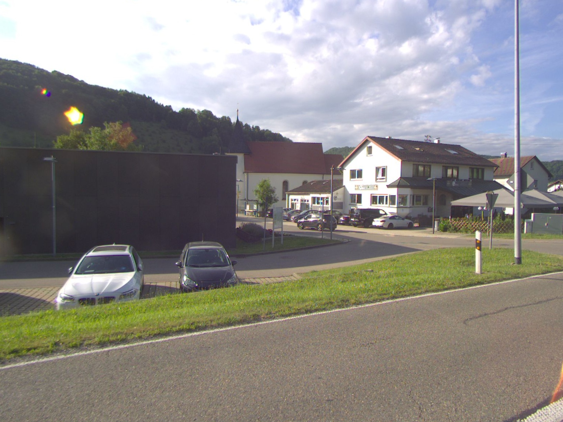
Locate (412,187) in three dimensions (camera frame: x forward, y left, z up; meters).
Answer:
(41.53, -14.81, 2.60)

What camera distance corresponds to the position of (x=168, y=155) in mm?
21378

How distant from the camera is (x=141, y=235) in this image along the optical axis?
21.2 meters

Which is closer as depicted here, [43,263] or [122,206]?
[43,263]

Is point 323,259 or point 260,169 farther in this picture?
point 260,169

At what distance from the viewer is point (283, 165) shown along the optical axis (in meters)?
72.0

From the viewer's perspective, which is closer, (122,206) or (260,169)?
(122,206)

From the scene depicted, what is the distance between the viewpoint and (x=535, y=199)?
104ft

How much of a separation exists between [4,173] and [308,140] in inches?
2447

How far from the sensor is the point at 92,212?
20347mm

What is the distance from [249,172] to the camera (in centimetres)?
7079

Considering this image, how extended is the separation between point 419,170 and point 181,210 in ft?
106

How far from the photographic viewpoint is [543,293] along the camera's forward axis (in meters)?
6.84

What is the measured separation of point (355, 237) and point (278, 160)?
49.6 meters

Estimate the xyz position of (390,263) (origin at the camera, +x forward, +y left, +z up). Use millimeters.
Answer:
(14357, -4263, -2005)

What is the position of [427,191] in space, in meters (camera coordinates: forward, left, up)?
(42.68, -16.96, 2.22)

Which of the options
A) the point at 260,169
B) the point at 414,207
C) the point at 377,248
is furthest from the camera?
the point at 260,169

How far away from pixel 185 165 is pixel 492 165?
52632mm

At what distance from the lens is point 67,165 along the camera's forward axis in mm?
19782

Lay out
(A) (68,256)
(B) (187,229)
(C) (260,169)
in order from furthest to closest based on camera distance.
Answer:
(C) (260,169) > (B) (187,229) > (A) (68,256)

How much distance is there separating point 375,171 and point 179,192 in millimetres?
28166

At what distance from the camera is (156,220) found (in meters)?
21.4

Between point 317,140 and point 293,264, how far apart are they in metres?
62.9
